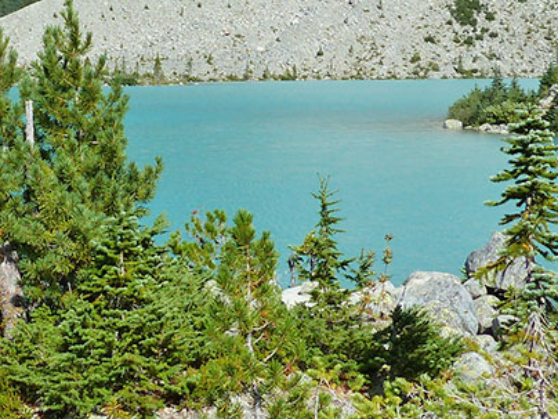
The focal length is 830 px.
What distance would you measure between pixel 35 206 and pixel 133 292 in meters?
2.97

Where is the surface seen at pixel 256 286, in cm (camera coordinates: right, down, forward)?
(-48, 140, 1528)

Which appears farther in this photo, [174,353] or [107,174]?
[107,174]

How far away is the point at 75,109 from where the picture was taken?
15.6 meters

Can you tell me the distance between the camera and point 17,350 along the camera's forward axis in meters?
13.3

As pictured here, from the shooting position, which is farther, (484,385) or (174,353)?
(174,353)

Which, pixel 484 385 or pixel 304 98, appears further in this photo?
pixel 304 98

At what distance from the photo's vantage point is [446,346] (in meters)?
14.2

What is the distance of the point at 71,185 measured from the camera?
14.9 meters

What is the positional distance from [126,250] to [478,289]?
33.2ft

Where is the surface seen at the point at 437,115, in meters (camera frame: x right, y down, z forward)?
(11.96, -7.43, 67.96)

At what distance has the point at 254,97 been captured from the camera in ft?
263

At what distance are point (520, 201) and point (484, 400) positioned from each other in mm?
8627

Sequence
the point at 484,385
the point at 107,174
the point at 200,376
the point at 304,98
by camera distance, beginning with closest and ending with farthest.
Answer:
1. the point at 484,385
2. the point at 200,376
3. the point at 107,174
4. the point at 304,98

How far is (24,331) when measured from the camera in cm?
1341

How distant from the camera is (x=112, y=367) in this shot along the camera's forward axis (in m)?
12.4

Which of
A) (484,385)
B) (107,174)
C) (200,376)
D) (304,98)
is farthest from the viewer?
(304,98)

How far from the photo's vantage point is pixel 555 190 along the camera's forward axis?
48.7 feet

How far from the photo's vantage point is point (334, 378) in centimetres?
1256

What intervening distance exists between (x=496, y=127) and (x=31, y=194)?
4708cm

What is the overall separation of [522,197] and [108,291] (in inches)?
284

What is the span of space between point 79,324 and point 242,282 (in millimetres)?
3753

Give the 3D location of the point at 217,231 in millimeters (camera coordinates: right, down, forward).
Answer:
(-1376, 467, 17818)
